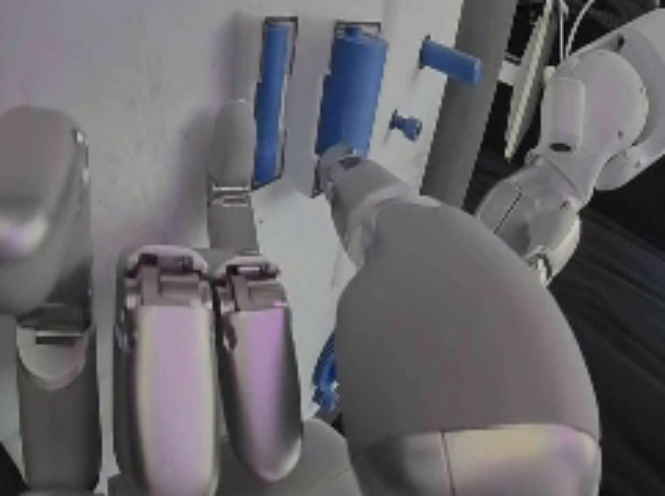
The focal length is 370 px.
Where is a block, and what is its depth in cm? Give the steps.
Location: (351, 73)
Edges: (323, 87), (380, 97)
Span in pixels = sqrt((380 - 323)^2 + (97 - 87)^2) = 58 px
Physical span: about 2.6 cm
Depth = focal length * physical span / span in pixels = 370 * 2.6 / 58 = 16.6 cm
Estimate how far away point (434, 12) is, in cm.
26.2
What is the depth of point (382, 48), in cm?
15.1
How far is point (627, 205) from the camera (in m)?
2.11
